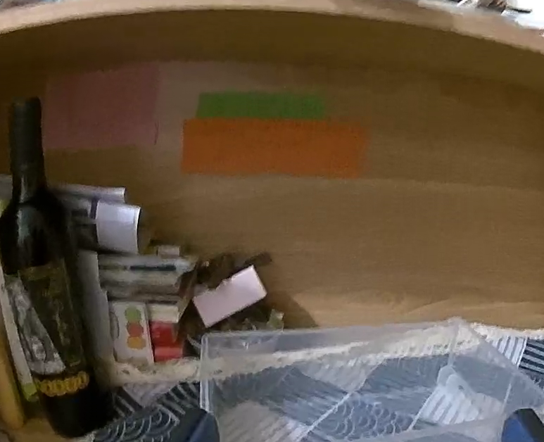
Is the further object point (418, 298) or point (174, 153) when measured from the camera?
point (418, 298)

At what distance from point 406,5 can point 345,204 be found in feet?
0.915

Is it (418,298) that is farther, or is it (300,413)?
(418,298)

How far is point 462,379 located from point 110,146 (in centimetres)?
45.8

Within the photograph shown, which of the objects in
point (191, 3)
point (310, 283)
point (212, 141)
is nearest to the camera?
point (191, 3)

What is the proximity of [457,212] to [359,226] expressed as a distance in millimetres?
126

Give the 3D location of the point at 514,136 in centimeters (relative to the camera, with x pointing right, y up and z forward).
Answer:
(29.7, 11.8, 47.8)

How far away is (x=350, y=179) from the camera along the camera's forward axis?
490 mm

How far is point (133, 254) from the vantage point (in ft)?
1.322

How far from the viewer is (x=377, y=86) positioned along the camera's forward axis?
46.7cm

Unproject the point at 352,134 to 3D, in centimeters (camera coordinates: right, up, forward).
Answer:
(8.7, 9.9, 47.9)

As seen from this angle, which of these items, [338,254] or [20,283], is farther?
[338,254]

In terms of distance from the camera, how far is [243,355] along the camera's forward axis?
1.278 ft

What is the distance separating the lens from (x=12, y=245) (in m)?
0.300

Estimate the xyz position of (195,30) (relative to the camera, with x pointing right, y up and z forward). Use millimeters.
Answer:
(-64, 149, 313)

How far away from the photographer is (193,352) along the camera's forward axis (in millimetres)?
429

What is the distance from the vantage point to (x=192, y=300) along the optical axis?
1.441 feet

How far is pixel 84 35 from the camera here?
294 mm

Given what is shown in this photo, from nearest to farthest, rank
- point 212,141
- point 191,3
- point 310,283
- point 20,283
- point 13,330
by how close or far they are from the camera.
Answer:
point 191,3, point 20,283, point 13,330, point 212,141, point 310,283

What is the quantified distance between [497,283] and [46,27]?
57.9 cm

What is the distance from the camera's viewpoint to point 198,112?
469mm

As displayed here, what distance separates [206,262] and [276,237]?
87mm

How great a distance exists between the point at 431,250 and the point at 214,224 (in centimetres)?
26.5
